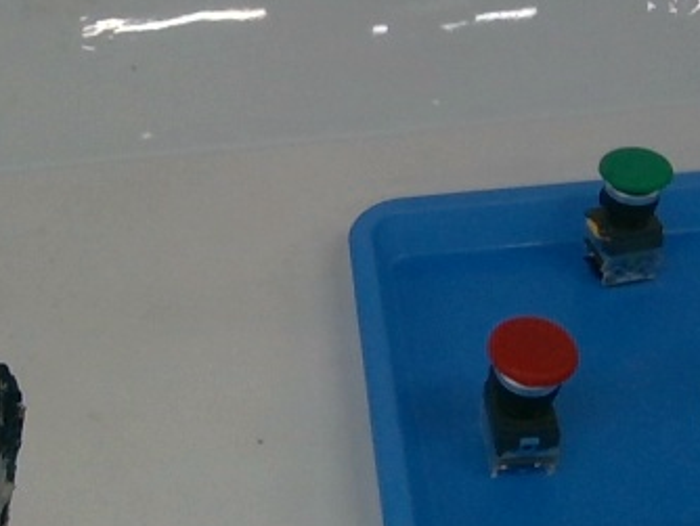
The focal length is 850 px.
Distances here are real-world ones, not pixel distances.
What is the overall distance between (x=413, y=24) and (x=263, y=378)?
31.2 cm

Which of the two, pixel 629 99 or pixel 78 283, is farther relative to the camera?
pixel 629 99

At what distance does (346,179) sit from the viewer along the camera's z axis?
607mm

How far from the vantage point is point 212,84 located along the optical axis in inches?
25.25

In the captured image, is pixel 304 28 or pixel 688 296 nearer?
pixel 688 296

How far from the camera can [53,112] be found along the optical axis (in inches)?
25.21

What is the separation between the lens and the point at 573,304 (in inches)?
19.38

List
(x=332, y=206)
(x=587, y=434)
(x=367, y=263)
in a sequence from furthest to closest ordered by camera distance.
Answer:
(x=332, y=206)
(x=367, y=263)
(x=587, y=434)

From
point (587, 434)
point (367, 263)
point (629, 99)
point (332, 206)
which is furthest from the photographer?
point (629, 99)

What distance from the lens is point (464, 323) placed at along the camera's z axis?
486 mm

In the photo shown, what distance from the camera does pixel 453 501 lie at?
15.80 inches

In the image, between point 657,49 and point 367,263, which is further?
point 657,49

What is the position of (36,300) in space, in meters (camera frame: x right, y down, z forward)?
(-0.200, 0.024, 0.528)

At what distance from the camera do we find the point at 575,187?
0.524 metres

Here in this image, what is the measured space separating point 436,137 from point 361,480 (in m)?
0.309

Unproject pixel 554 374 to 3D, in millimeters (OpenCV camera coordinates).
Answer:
(85, 46, 363)

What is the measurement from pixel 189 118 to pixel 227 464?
313 mm

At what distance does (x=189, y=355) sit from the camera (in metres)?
0.485

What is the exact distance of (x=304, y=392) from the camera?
0.459m

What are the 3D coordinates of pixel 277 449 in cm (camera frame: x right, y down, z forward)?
(-3.7, 9.4, 43.3)

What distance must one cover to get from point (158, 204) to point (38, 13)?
0.179 meters

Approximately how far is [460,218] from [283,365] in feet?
0.466

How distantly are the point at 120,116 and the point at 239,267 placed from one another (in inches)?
7.53
